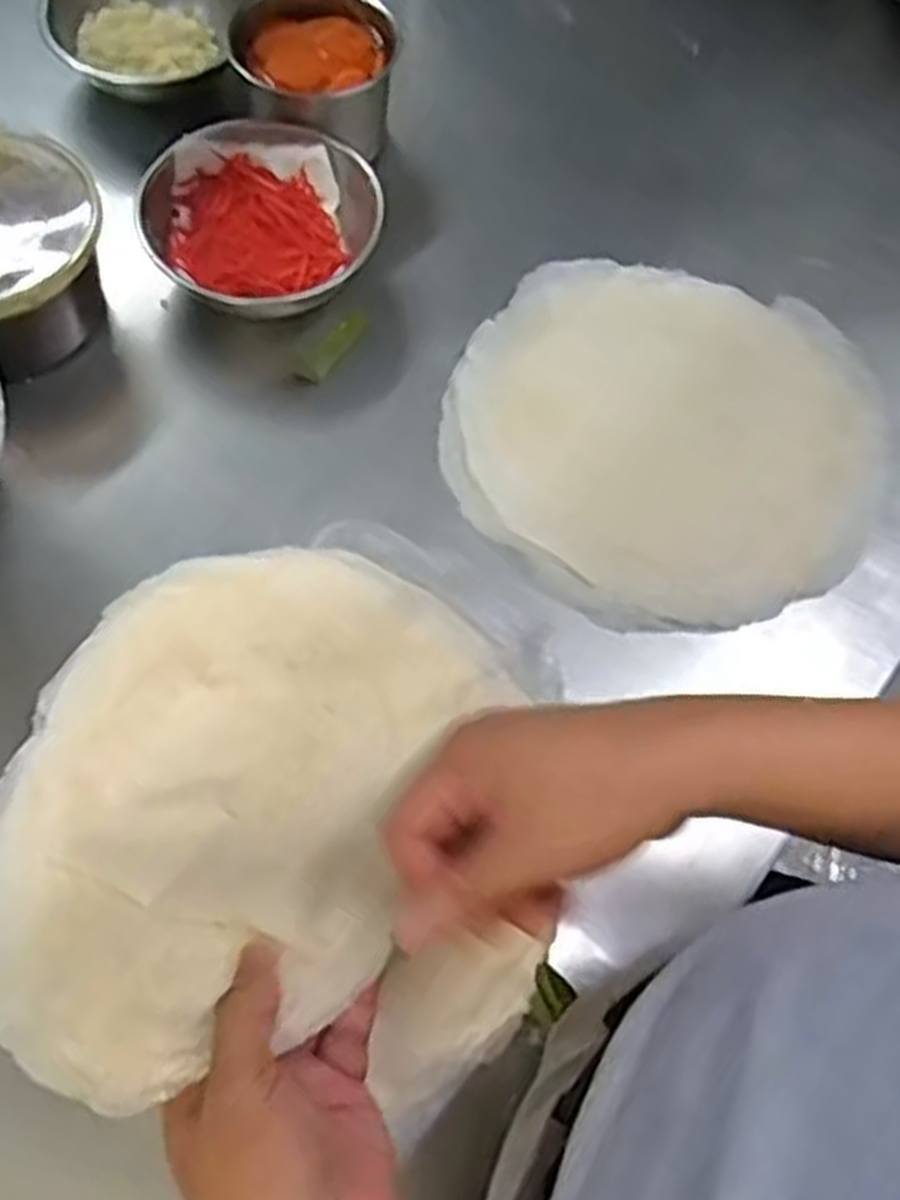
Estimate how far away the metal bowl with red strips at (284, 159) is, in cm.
71.9
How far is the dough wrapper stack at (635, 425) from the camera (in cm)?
68.0
